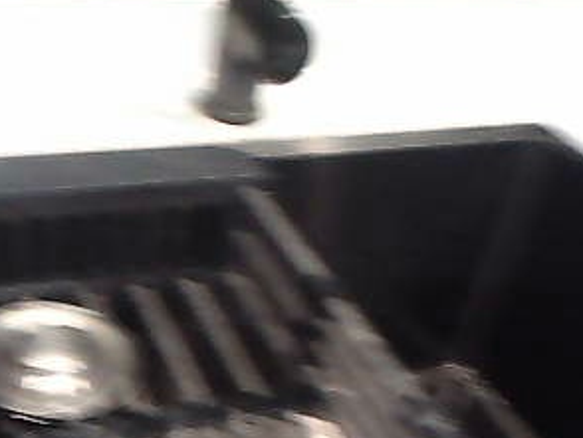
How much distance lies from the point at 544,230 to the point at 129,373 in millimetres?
338

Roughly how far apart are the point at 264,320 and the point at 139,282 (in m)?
0.078

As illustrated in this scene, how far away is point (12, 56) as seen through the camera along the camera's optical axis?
0.585 m

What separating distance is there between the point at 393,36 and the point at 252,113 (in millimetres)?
180

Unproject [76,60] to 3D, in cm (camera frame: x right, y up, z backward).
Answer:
(-14.7, 10.9, -60.6)

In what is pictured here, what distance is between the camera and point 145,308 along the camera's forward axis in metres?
0.522

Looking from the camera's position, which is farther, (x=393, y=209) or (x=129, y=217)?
(x=393, y=209)

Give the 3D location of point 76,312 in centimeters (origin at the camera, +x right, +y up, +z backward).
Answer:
(-11.7, -5.1, -48.2)

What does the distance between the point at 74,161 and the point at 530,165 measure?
1.072 feet

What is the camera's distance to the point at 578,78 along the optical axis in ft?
2.609

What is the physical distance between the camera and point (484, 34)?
76.2 cm

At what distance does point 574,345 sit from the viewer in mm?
644

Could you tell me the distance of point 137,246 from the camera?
0.519m

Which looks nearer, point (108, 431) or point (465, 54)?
point (108, 431)

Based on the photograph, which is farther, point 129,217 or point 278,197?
point 278,197

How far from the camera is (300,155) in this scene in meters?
0.566

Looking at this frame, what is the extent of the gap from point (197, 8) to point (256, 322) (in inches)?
9.22

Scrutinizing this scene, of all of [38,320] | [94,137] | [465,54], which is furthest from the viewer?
[465,54]

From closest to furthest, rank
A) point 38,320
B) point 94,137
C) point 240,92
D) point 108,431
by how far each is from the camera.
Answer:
point 108,431 < point 38,320 < point 94,137 < point 240,92

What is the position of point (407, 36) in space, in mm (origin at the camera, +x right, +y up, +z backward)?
(91, 144, -728)

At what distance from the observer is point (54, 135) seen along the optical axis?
0.535 metres

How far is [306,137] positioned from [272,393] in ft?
0.602

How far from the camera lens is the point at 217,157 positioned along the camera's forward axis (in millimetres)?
538
